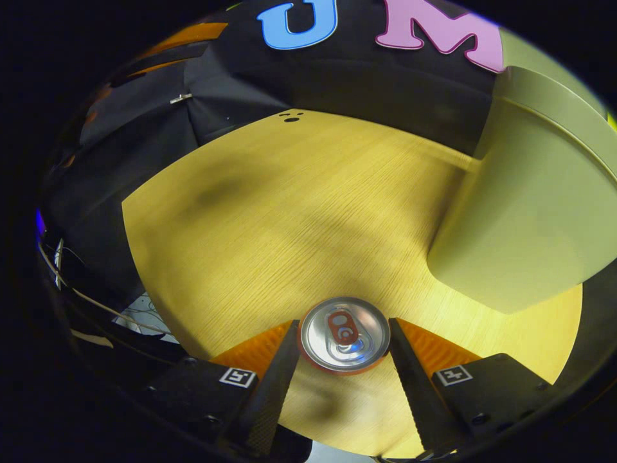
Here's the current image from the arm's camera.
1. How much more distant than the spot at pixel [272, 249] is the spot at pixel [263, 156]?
approx. 17.5 cm
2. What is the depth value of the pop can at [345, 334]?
approx. 11.4 cm
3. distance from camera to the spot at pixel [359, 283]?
approx. 22.8 cm
